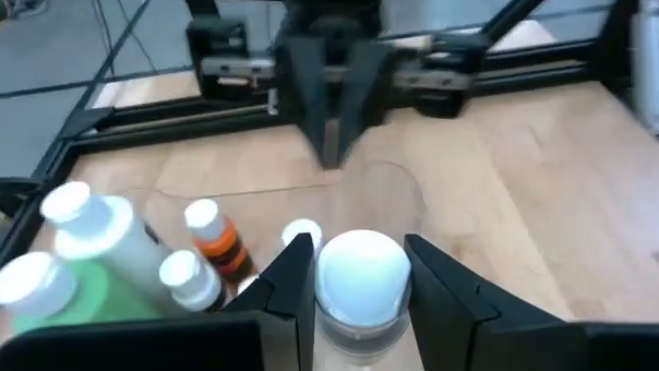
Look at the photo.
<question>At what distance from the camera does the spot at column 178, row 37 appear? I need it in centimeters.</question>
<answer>260.8</answer>
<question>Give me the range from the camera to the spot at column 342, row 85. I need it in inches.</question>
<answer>8.7</answer>
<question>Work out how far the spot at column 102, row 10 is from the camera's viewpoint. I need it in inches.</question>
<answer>126.2</answer>
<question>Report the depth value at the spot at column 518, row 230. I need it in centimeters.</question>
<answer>34.9</answer>
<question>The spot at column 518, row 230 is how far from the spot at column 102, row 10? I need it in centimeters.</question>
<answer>400.9</answer>
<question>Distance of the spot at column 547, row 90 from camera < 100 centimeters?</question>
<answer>yes</answer>
